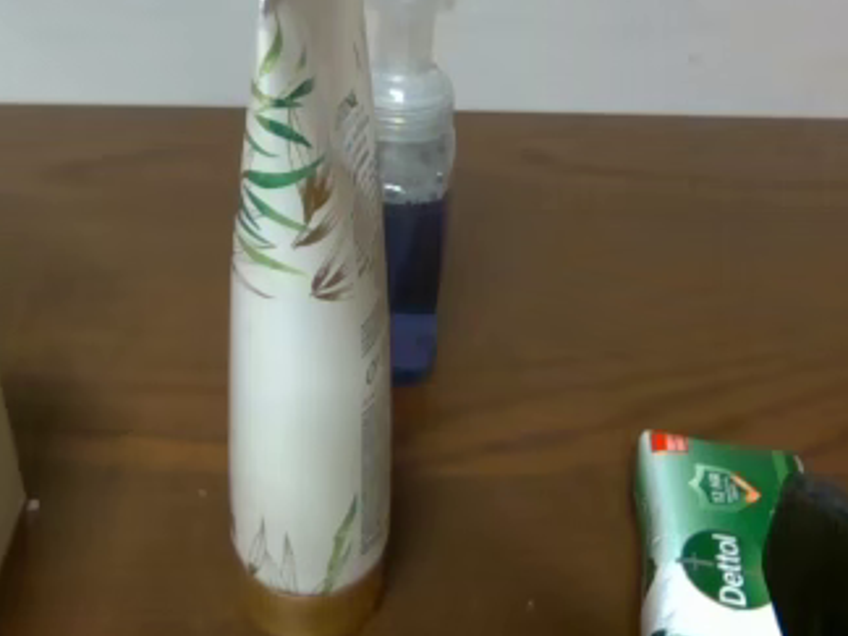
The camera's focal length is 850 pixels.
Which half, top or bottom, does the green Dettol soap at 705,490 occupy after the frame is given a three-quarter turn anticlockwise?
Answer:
Bottom
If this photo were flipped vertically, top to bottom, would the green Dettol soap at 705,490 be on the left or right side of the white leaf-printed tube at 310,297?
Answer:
Right
